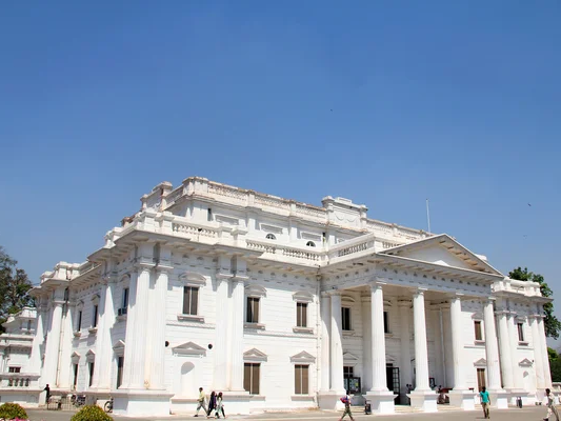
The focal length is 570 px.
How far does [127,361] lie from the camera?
1004 inches

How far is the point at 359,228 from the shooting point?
42266 mm

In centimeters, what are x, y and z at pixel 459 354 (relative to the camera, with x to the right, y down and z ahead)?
(1045, 840, 3318)

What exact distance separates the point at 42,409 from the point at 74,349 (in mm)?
5543

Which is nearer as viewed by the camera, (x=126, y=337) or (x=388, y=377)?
(x=126, y=337)

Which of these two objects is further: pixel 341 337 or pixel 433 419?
pixel 341 337

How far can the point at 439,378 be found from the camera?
127ft

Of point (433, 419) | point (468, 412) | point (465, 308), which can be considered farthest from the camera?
point (465, 308)

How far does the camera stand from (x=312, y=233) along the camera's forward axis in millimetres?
39694

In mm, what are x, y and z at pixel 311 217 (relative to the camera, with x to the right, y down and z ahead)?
(2150, 489, 40006)

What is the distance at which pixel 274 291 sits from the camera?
31655 mm

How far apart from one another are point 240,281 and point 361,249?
7.14 meters

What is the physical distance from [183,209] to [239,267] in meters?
7.29

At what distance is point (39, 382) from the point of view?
35.5 meters

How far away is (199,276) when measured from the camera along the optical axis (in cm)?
2852

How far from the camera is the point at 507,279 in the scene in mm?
43986

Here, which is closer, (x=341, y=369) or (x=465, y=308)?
(x=341, y=369)

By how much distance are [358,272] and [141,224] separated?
12255 mm

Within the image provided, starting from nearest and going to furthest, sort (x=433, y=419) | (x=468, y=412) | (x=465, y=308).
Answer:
(x=433, y=419) → (x=468, y=412) → (x=465, y=308)

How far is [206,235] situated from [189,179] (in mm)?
6634

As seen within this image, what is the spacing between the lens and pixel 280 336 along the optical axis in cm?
3125

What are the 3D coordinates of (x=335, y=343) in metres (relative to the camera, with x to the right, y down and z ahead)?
(3.09, 7.53, 32.07)

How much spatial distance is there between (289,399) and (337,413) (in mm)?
2890
